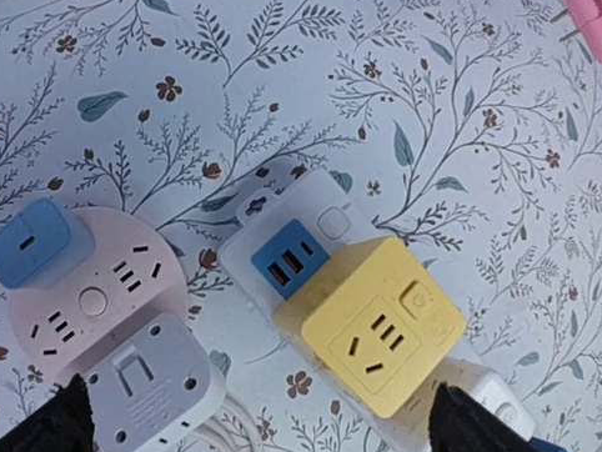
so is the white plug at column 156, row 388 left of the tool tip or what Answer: Yes.
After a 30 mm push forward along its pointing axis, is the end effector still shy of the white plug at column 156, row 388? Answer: Yes.
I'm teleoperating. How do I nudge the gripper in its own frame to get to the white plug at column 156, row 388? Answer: 46 mm left / 60 mm down / 55 mm forward.
